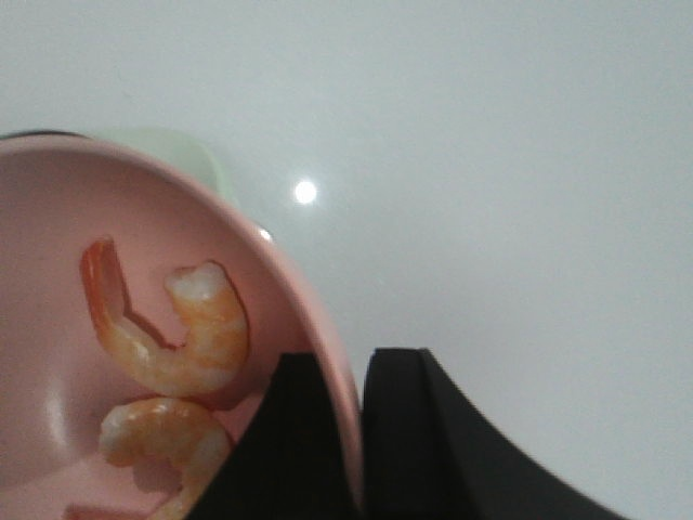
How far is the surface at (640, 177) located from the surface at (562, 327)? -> Roughly 0.097 m.
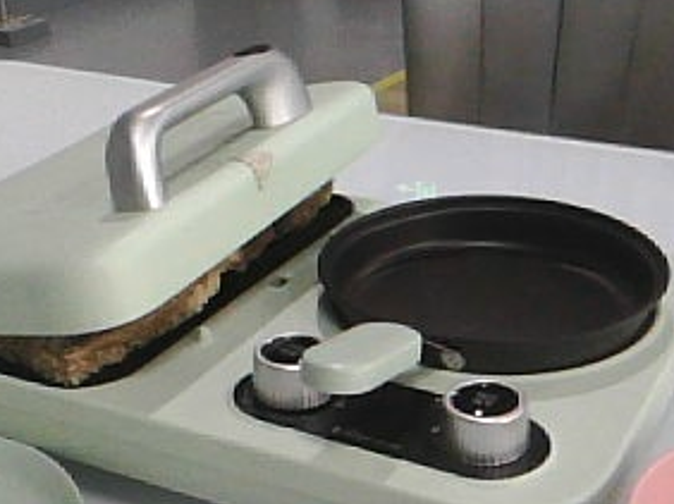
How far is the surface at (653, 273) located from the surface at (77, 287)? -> Roughly 0.261 m.
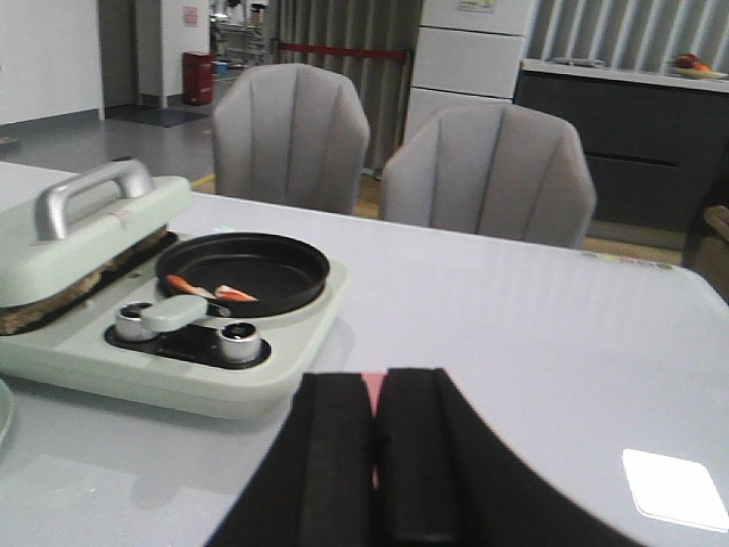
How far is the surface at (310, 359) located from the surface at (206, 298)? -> Roughly 0.101 m.
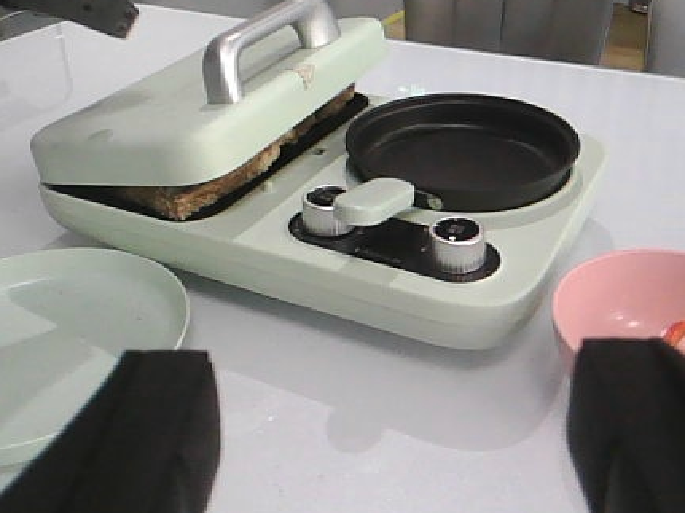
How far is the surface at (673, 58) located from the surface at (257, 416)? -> Roughly 1.014 m.
